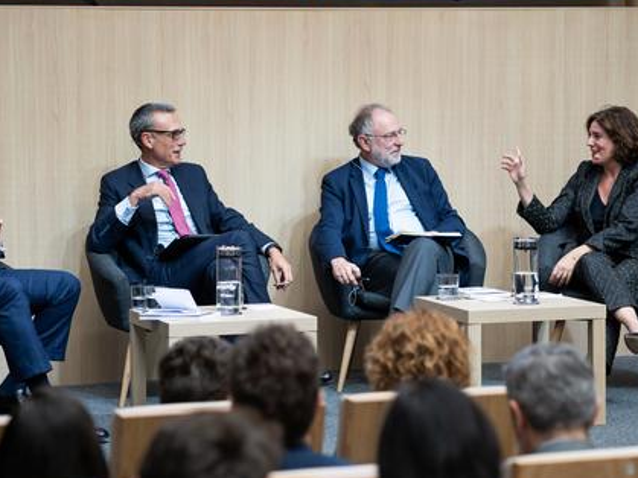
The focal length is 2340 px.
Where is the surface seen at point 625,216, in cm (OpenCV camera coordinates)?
(144, -10, 1101)

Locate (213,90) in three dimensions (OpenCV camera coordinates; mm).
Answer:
(-524, -741, 11673)

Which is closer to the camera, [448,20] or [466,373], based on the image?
[466,373]

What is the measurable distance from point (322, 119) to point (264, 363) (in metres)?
7.72

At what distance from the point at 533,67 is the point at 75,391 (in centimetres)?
303

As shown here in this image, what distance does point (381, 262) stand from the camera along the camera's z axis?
36.1ft

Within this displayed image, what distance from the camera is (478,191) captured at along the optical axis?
40.1 feet

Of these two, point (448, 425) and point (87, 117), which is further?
point (87, 117)

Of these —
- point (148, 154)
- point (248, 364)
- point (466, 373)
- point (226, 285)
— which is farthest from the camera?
point (148, 154)

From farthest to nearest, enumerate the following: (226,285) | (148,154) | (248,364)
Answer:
(148,154) → (226,285) → (248,364)

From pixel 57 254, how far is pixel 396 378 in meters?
6.24

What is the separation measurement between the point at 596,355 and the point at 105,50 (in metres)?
3.18

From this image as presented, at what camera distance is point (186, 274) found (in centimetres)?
1039

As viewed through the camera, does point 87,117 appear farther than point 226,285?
Yes

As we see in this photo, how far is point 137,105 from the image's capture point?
11.5 meters

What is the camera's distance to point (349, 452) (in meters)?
5.19

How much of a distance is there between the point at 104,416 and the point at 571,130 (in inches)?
143

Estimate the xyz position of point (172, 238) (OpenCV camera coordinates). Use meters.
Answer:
(-0.68, 0.00, 10.88)

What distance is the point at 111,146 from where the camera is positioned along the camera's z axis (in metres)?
11.4

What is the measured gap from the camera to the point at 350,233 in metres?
11.3

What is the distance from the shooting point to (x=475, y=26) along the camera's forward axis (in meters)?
12.1

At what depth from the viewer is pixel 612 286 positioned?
10.6 m

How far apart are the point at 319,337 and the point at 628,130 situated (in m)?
1.97
